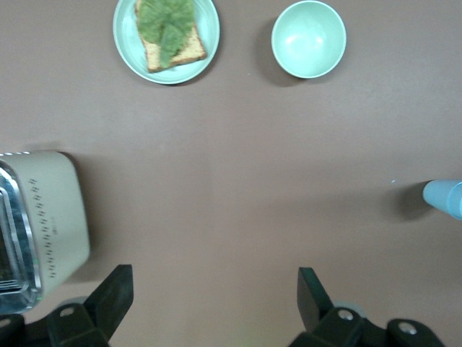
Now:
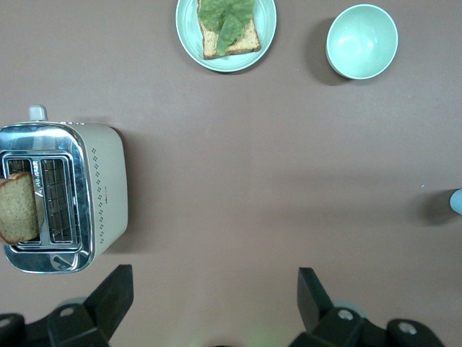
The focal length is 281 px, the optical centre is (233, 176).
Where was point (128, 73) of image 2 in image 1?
[73, 95]
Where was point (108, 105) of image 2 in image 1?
[56, 129]
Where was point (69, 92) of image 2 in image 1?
[14, 120]
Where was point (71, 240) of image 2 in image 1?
[15, 279]
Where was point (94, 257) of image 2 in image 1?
[46, 292]
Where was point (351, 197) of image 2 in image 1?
[320, 200]
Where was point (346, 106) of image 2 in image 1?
[303, 106]
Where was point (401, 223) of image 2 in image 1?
[375, 221]
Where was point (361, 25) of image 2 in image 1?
[307, 22]
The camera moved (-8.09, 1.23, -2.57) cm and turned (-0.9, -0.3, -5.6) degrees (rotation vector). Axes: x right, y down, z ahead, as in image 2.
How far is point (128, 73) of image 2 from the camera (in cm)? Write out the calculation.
Match in image 1: (73, 95)
Lens distortion: small
With the camera's turn undone = (73, 95) rotated by (0.9, 0.3, 5.6) degrees = (83, 75)
Parallax in x = 83 - 128 = -45 px
Pixels from centre = 83 - 233 = -150 px
Depth = (focal length * move right - pixels from centre * move ahead) / parallax = (281 * (-8.09) - (-150) * (-2.57)) / (-45) = (-2273.29 - 385.5) / (-45) = -2658.79 / (-45) = 59.1 cm
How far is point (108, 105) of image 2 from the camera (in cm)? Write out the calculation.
Match in image 1: (56, 129)
Lens distortion: small
With the camera's turn undone = (56, 129) rotated by (0.9, 0.3, 5.6) degrees = (63, 108)
Parallax in x = 63 - 108 = -45 px
Pixels from centre = 63 - 233 = -170 px
Depth = (focal length * move right - pixels from centre * move ahead) / parallax = (281 * (-8.09) - (-170) * (-2.57)) / (-45) = (-2273.29 - 436.9) / (-45) = -2710.19 / (-45) = 60.2 cm
